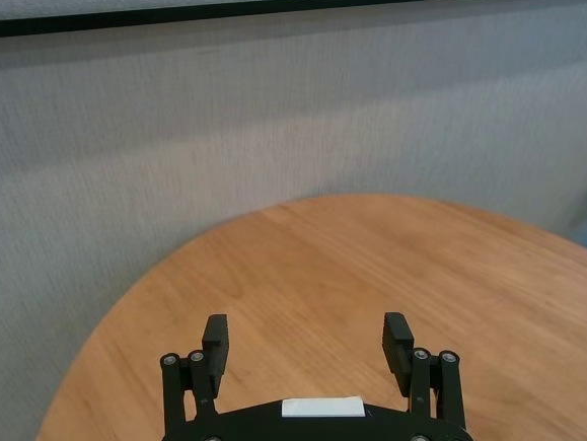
lens-to-spot at (325, 339) distance (meters):
0.364
farther item, the spot at (318, 163) vs the spot at (162, 418):
spot at (318, 163)
the spot at (26, 81) camera distance (meters):
0.325
